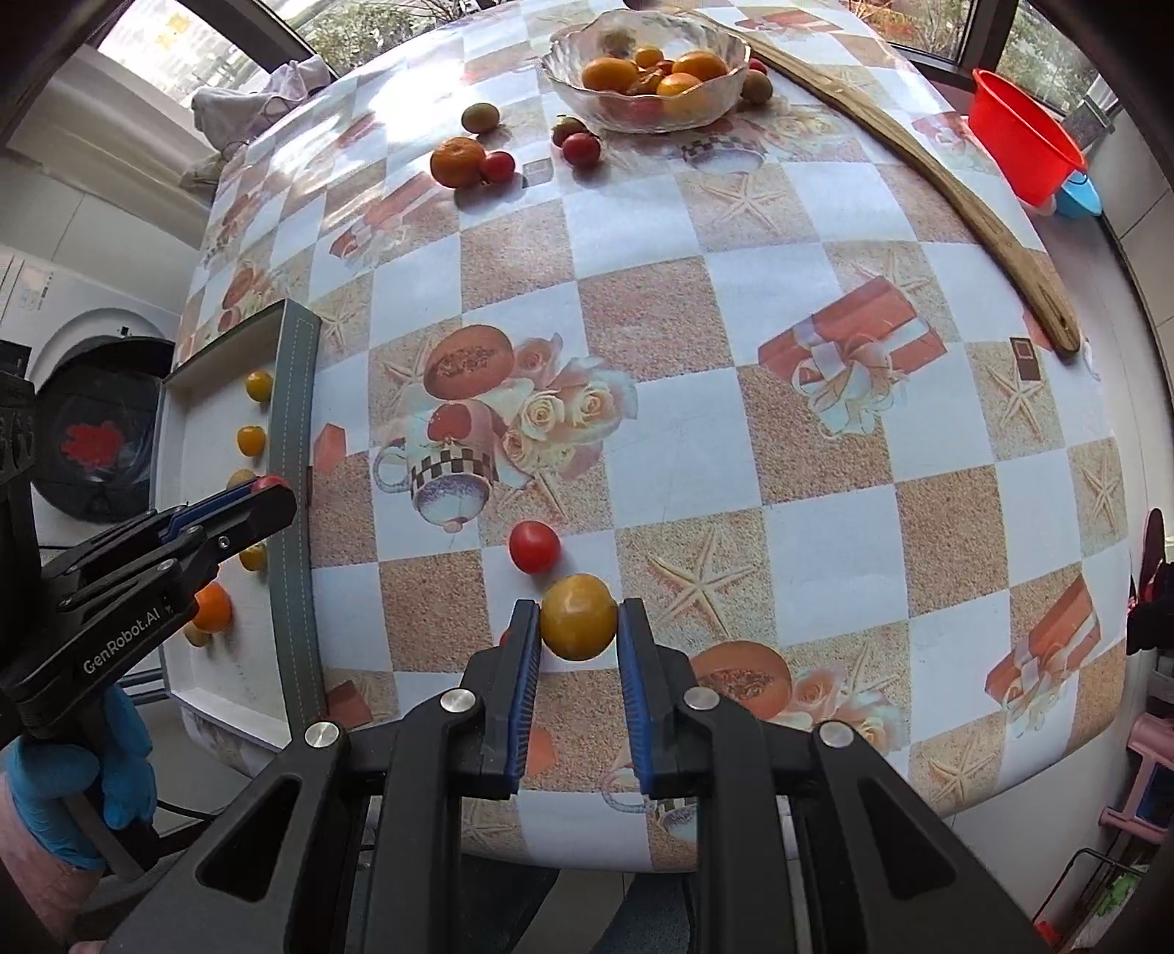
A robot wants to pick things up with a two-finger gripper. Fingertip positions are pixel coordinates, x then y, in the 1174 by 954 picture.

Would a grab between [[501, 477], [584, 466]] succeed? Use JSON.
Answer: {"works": false, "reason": "misses"}

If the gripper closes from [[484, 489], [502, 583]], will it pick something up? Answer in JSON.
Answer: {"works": false, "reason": "misses"}

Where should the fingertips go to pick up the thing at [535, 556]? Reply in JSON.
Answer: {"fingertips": [[538, 498], [546, 595]]}

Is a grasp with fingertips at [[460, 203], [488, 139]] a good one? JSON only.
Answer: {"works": true}

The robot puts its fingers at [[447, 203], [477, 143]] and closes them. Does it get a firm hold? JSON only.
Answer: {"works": true}

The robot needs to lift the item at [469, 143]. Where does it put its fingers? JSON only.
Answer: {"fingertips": [[467, 196], [490, 144]]}

